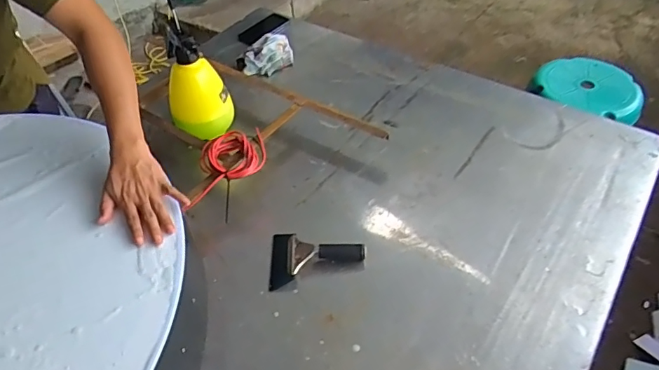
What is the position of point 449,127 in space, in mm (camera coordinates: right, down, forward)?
(299, -142, 1201)

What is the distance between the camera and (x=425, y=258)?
884 millimetres

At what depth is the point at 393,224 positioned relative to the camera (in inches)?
37.70

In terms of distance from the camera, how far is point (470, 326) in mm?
792

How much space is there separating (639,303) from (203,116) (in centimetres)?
155.2

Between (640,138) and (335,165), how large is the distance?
70.1 centimetres

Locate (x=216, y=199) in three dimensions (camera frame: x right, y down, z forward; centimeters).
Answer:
(-24.5, 3.1, 105.2)

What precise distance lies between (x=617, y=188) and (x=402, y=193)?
1.449ft

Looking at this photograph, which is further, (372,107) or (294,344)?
(372,107)

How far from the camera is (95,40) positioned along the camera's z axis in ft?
2.786

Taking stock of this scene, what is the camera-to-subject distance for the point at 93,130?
963 millimetres

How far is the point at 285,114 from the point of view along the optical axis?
1.132 meters

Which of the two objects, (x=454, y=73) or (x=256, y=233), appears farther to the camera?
(x=454, y=73)

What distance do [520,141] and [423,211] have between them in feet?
1.115

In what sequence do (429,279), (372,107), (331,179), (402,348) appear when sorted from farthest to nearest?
(372,107) > (331,179) > (429,279) > (402,348)

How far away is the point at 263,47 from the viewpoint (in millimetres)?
1369

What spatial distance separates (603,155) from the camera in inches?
42.39

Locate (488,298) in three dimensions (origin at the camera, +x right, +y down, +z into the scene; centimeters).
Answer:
(27.3, 19.4, 82.8)

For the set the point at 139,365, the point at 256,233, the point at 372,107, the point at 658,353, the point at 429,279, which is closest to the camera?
the point at 139,365

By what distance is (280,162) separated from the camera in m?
1.114

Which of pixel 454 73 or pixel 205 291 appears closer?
pixel 205 291

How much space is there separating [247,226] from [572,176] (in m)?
0.694

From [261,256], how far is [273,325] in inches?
5.75
